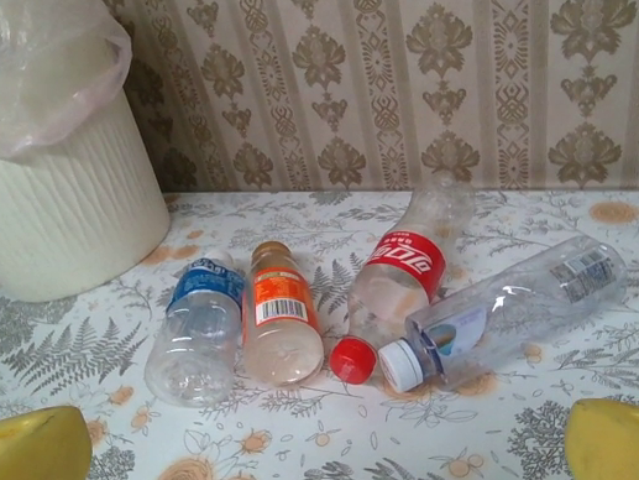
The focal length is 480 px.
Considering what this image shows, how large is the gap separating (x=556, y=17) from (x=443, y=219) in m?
0.222

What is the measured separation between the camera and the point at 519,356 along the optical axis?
0.341 meters

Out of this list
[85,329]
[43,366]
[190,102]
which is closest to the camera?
[43,366]

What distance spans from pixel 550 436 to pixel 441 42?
0.390 m

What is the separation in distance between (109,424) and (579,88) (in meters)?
0.526

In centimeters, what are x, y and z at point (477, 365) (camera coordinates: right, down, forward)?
(10.5, 8.3, 31.9)

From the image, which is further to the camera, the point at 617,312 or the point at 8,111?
the point at 8,111

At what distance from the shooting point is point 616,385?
30.5 centimetres

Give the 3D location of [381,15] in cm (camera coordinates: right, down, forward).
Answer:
(6.6, -23.9, 51.2)

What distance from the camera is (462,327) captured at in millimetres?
314

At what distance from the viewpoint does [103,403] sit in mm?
399

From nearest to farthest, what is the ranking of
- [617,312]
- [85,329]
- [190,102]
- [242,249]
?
[617,312] → [85,329] → [242,249] → [190,102]

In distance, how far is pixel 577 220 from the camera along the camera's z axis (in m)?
0.454

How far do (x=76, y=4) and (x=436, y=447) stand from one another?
1.630ft

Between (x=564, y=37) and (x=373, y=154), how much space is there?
0.793 ft

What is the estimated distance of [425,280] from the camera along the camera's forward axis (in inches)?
14.36

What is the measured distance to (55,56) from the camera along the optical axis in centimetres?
43.6

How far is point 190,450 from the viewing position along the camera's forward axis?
33.9 centimetres

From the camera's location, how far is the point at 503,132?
0.531 meters

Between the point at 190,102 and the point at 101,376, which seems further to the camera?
the point at 190,102

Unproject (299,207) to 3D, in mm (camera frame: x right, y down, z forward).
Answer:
(-25, -41, 609)

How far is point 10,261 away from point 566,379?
544 mm

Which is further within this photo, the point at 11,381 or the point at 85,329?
the point at 85,329
